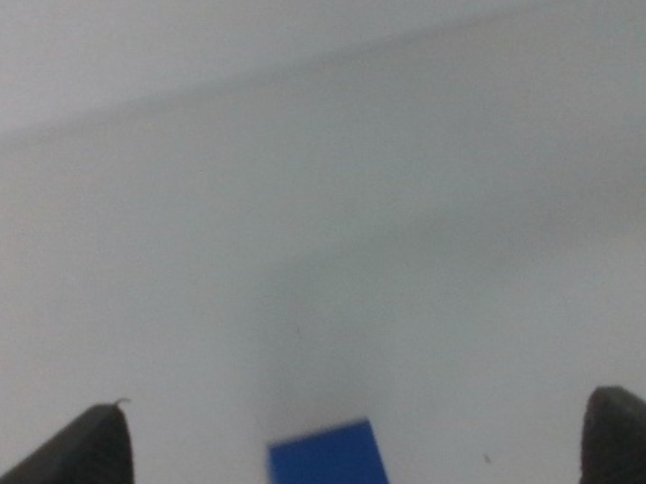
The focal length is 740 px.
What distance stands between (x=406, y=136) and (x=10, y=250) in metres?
0.315

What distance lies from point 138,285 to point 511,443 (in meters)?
0.280

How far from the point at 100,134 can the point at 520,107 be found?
34.8 cm

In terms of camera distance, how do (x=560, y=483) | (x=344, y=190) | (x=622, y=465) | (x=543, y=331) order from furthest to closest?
1. (x=344, y=190)
2. (x=543, y=331)
3. (x=560, y=483)
4. (x=622, y=465)

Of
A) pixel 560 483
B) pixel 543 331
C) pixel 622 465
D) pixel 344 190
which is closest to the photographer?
pixel 622 465

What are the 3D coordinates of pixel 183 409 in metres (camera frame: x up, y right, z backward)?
(-0.111, -0.092, -0.490)

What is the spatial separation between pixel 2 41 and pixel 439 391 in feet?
1.204

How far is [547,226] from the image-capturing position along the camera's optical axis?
0.579 m

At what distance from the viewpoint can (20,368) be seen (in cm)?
49.5

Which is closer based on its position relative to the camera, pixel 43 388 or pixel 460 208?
pixel 43 388

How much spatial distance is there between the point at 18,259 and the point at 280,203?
19.2 cm

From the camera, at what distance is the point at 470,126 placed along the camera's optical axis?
0.621 m

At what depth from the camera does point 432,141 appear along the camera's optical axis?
610 millimetres

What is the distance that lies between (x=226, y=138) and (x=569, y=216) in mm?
279

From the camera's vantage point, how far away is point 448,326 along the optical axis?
0.532 m

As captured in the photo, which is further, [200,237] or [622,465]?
[200,237]

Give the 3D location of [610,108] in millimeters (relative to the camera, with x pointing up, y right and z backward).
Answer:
(115, 249, -642)

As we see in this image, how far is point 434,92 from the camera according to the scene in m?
0.635

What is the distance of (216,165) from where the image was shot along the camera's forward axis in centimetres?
57.9

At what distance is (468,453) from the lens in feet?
1.605

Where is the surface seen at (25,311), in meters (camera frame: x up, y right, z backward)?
(-0.048, -0.205, -0.513)

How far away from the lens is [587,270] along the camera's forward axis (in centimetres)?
56.1

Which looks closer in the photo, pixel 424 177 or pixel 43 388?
pixel 43 388
